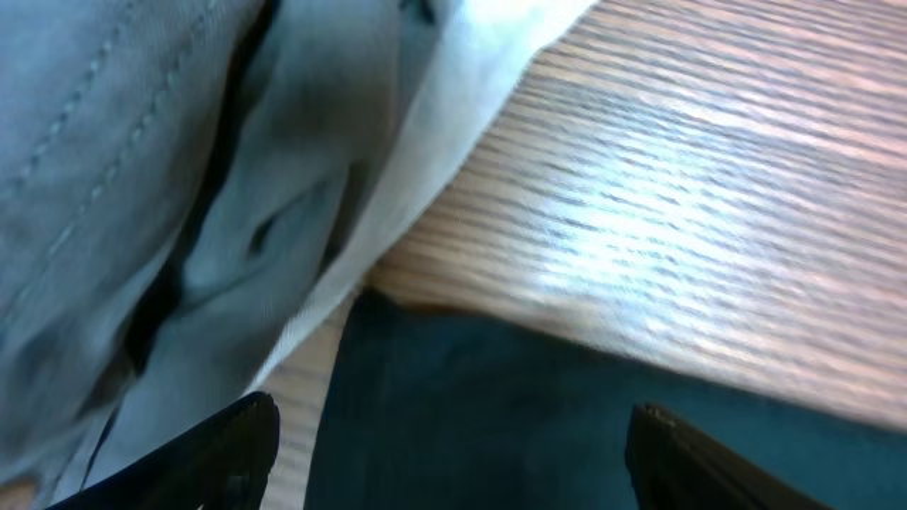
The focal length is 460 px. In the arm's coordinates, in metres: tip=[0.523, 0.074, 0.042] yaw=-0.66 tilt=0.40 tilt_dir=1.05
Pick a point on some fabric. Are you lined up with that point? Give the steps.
Fabric: at (476, 412)
Spot straight below the gripper: (461, 356)
Offset right in the image ≈ 0.005 m
Offset up in the image ≈ -0.018 m
Image right, in the arm's axes = (cos(yaw), sin(yaw)) = (cos(-0.66), sin(-0.66)) = (0.790, -0.613)
Image up, in the arm's axes = (-sin(yaw), cos(yaw)) = (0.613, 0.790)
Move = offset right × image right + offset up × image up = 0.005 × (0.790, -0.613) + (-0.018) × (0.613, 0.790) = (-0.007, -0.017) m
Target = tip + move = (0.523, 0.074) + (-0.007, -0.017) = (0.516, 0.057) m
Distance to move = √((-0.007)² + (-0.017)²) = 0.018 m
Lined up (within 0.02 m)? 0.018 < 0.02, so yes
